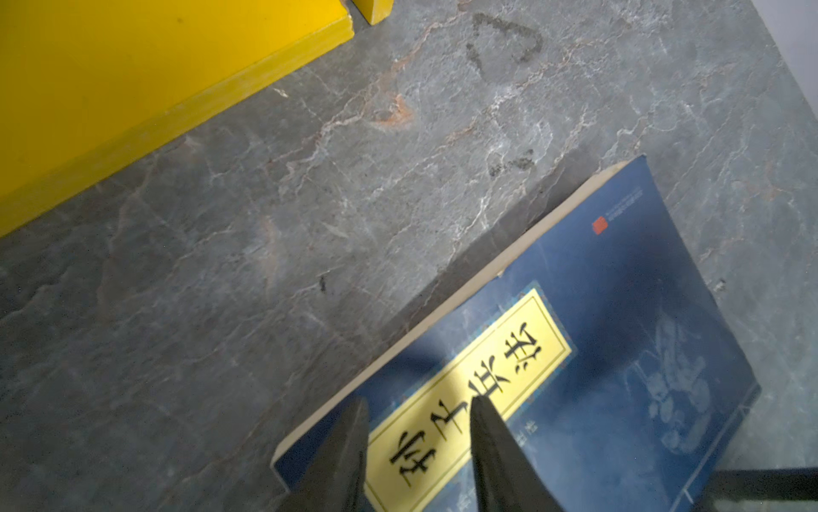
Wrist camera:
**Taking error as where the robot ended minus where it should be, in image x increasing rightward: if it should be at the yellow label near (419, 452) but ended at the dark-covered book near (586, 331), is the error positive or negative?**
Positive.

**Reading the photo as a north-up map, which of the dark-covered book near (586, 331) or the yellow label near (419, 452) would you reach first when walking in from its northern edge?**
The dark-covered book.

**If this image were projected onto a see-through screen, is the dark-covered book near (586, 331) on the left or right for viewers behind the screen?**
Left.

